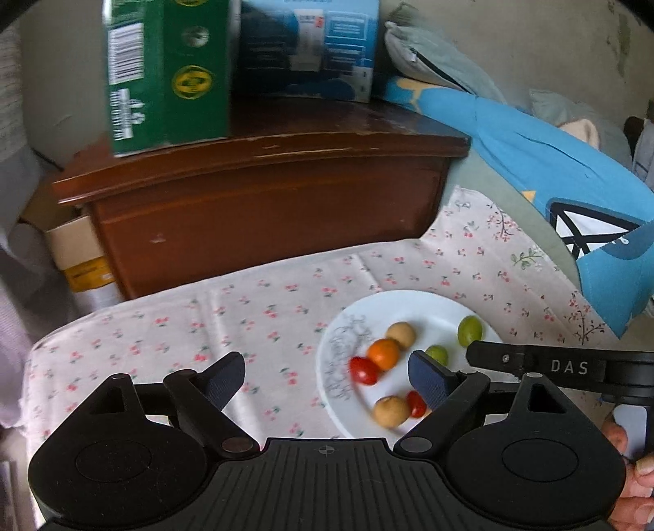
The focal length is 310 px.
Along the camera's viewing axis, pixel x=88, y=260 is 379 mm out.
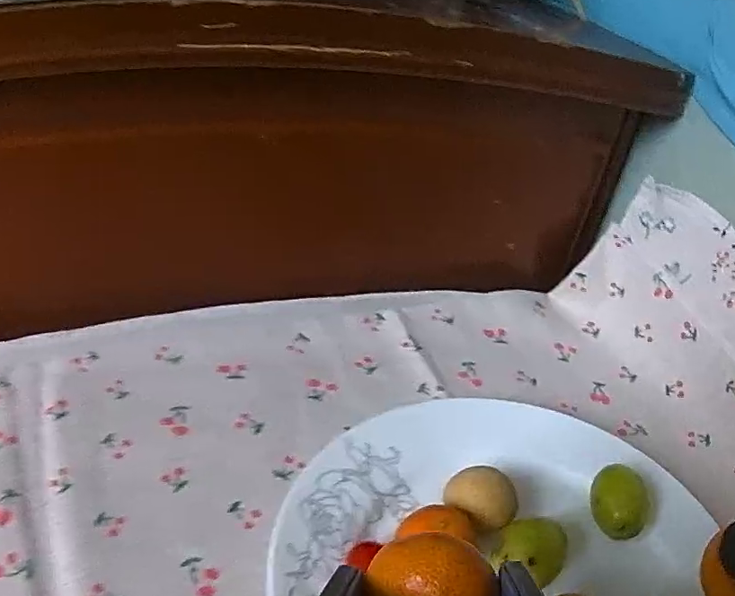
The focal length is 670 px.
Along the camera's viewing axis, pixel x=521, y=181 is 380 mm out.
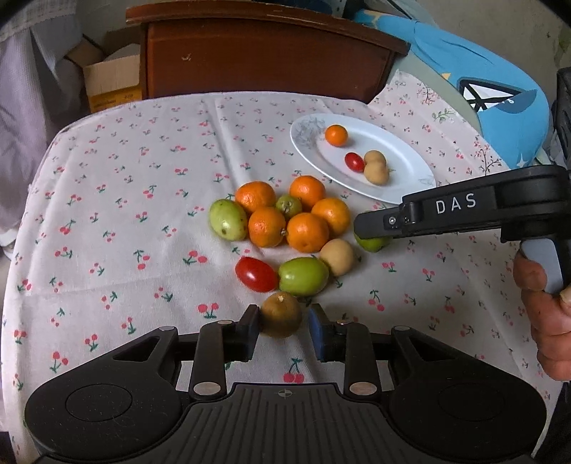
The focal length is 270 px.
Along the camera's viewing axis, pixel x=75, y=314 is 139 mm out.
